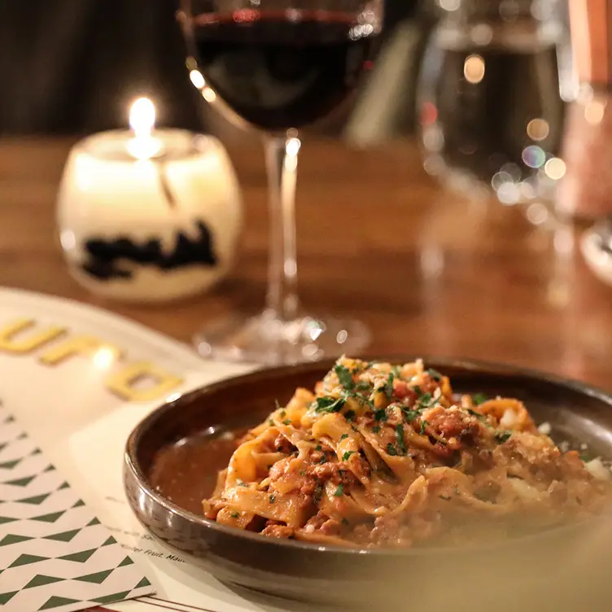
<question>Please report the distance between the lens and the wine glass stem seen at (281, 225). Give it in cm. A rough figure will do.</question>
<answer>About 60 cm.</answer>
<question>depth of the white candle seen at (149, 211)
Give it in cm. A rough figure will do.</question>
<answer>About 59 cm.</answer>
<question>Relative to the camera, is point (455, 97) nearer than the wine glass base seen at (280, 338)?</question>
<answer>No.</answer>
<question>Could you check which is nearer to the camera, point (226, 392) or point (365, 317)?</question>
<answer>Point (226, 392).</answer>
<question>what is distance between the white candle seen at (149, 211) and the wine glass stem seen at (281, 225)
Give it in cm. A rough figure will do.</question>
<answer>About 6 cm.</answer>
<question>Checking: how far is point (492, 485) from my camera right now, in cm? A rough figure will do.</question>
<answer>About 42 cm.</answer>
